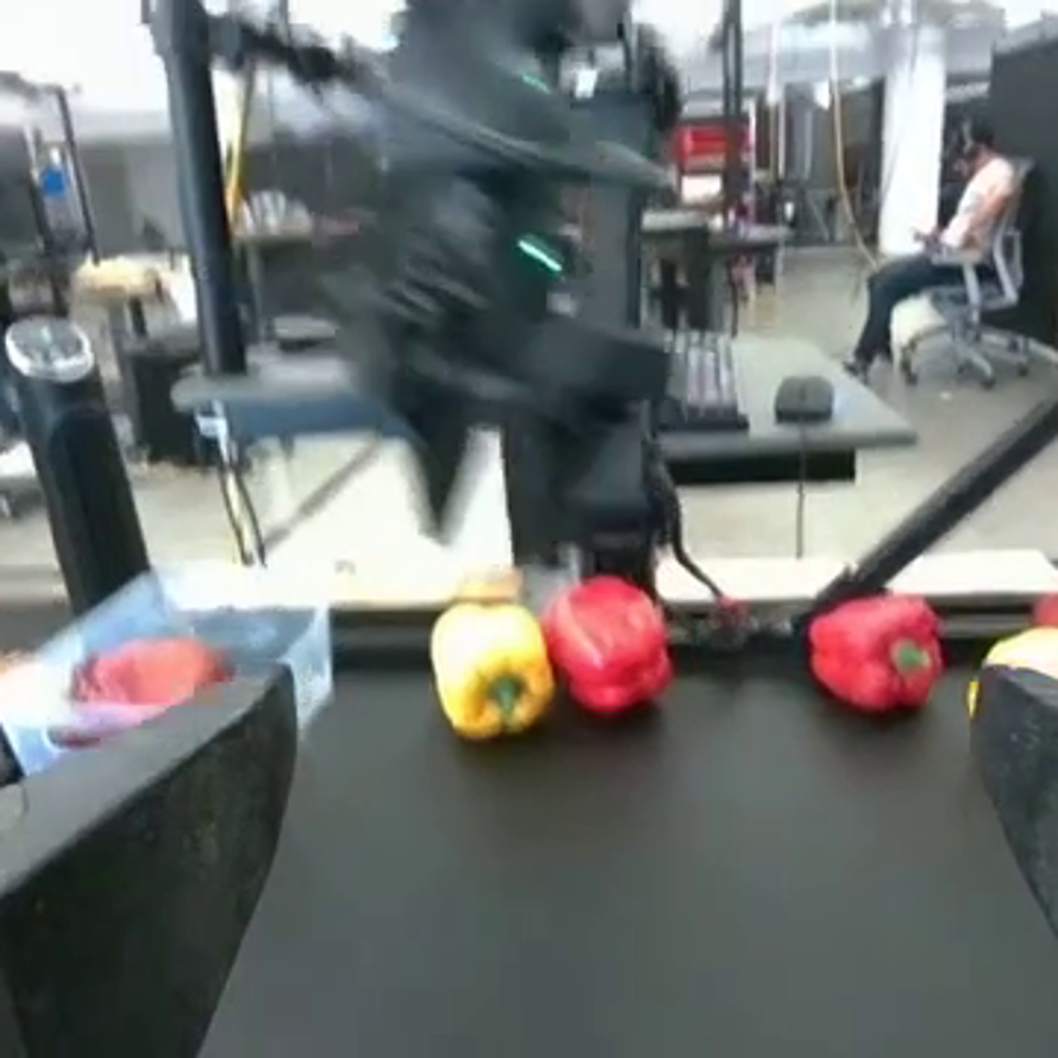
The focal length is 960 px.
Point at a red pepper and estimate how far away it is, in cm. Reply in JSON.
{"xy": [877, 662], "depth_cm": 59.1}
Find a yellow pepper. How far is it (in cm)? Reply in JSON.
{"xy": [492, 662], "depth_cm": 58.7}
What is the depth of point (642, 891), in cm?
46.5
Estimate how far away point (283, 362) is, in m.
1.123
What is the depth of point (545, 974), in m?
0.421
